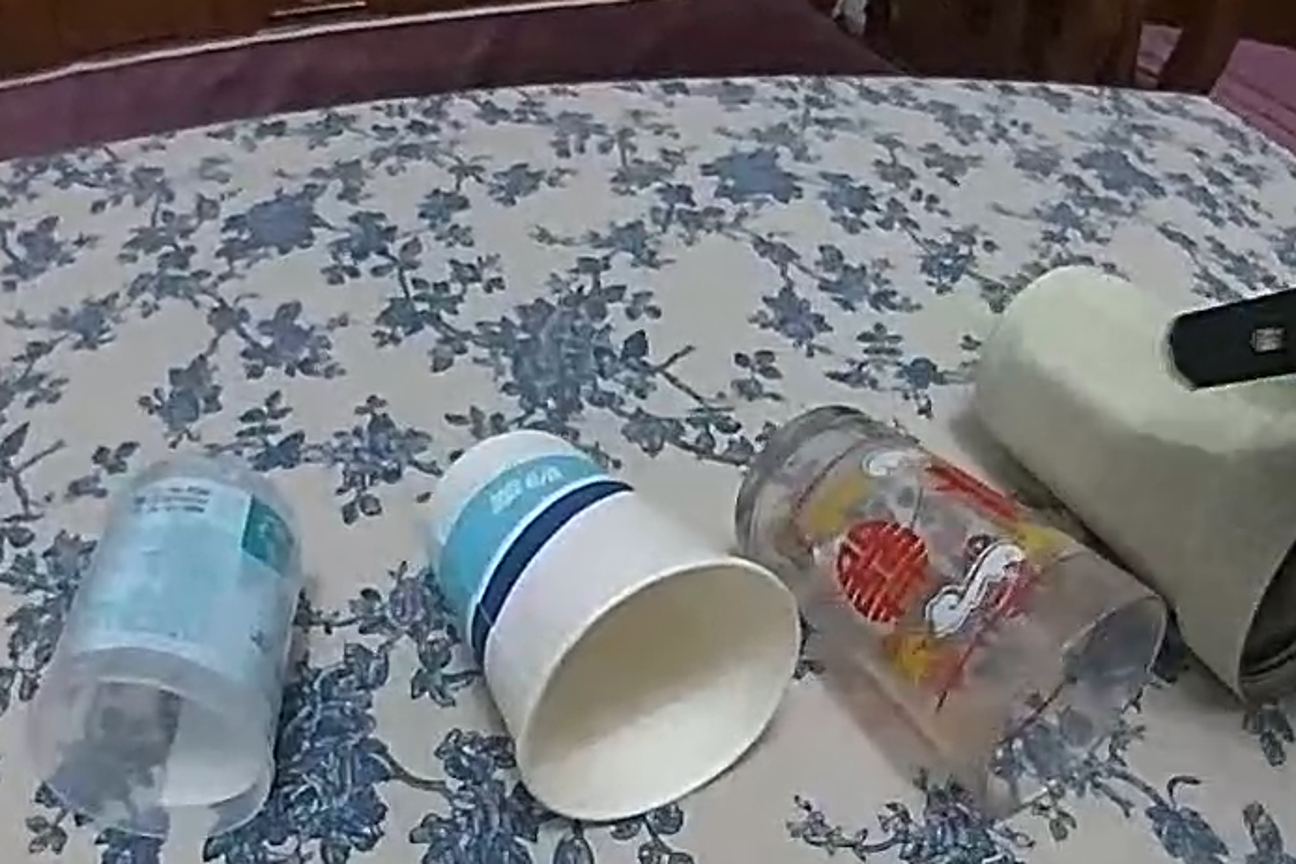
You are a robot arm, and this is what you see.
What is the maximum extent of the white paper cup at (634, 653)? (in cm) Tell me briefly. -> 9.5 centimeters.
How wide does the white paper cup at (634, 653) measure? (in cm) Tell me briefly. -> 6.0 centimeters wide.
Work out how far the white paper cup at (634, 653) is from the camera's viewpoint. (in cm) Tell me briefly. -> Roughly 25.4 centimeters from the viewpoint.
